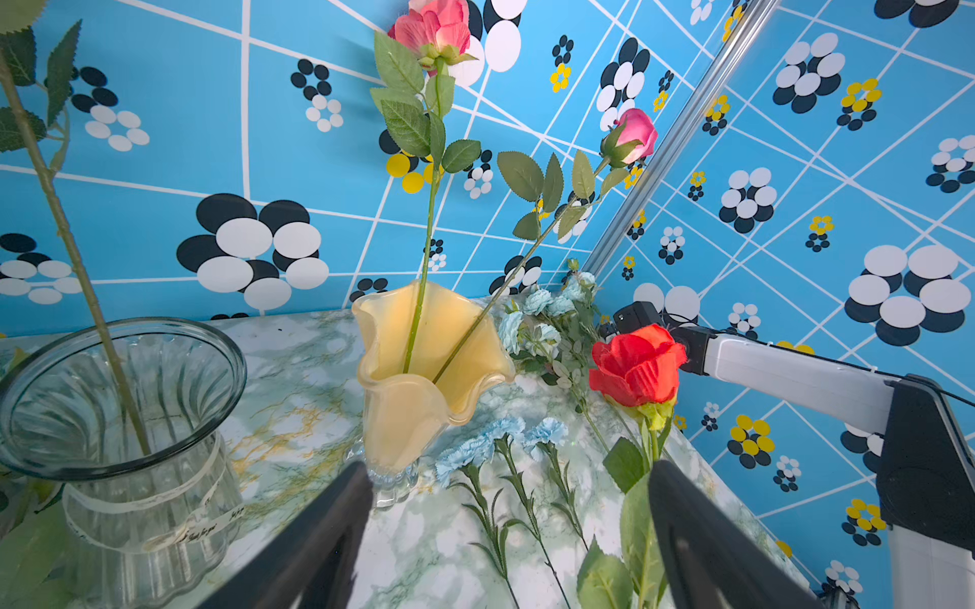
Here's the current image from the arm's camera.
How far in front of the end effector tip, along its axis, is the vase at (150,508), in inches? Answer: approximately 2.7 in
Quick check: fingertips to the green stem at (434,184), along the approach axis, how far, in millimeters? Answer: approximately 300 mm
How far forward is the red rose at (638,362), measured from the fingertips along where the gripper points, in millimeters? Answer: approximately 135 mm
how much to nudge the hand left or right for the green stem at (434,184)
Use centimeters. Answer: 7.1 cm left
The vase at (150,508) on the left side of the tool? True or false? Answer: true
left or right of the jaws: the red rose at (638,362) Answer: right
